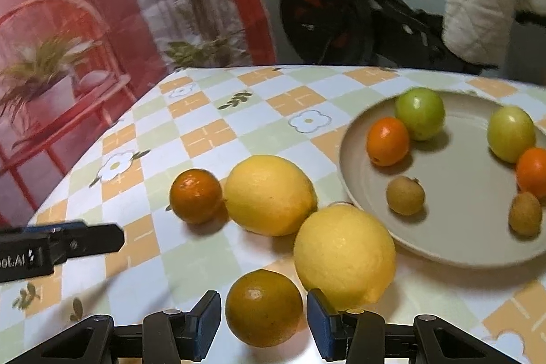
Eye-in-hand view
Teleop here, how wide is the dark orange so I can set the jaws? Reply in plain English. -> Maybe 35 mm.
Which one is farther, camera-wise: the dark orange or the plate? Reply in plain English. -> The plate.
